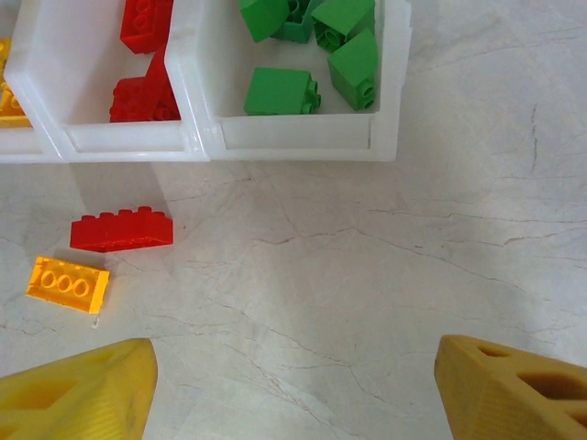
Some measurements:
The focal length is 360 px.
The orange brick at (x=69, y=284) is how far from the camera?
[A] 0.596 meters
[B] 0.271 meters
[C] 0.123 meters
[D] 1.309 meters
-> [B] 0.271 meters
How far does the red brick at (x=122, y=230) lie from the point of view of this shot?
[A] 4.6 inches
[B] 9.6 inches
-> [B] 9.6 inches
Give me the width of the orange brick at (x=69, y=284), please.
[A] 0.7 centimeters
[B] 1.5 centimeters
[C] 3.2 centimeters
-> [C] 3.2 centimeters
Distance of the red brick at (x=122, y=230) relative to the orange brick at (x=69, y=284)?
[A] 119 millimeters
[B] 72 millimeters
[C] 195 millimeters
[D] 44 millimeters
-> [B] 72 millimeters
